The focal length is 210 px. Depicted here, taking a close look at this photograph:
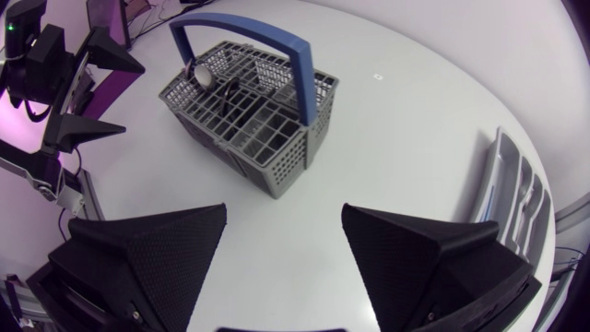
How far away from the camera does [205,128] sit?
0.23 metres

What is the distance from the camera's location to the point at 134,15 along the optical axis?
1.26 meters

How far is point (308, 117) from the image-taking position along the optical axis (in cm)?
20.1

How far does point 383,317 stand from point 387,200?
246mm

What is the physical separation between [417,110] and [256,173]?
0.34 m

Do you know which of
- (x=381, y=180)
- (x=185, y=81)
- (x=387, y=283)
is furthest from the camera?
(x=381, y=180)

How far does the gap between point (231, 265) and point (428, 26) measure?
2.413 ft

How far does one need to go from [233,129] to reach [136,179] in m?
0.27

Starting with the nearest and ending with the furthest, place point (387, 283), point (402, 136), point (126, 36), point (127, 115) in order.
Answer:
1. point (387, 283)
2. point (402, 136)
3. point (127, 115)
4. point (126, 36)

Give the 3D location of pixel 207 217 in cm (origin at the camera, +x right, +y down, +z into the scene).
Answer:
(-3.5, 2.7, 8.6)

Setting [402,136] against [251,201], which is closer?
[251,201]

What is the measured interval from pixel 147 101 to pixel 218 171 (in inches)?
12.37

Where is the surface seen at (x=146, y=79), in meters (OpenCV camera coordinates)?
(-0.415, -0.223, 0.489)

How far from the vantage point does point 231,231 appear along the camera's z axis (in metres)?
0.28

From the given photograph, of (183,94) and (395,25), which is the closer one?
(183,94)

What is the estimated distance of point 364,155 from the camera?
1.060 ft

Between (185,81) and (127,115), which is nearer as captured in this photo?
(185,81)

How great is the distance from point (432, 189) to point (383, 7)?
546mm

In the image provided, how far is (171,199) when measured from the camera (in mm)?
313

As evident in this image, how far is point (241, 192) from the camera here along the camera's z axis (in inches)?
12.25

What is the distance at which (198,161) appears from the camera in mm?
343

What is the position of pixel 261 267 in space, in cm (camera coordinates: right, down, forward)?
(-3.5, 15.4, 25.7)

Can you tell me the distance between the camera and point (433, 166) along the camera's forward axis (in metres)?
0.30
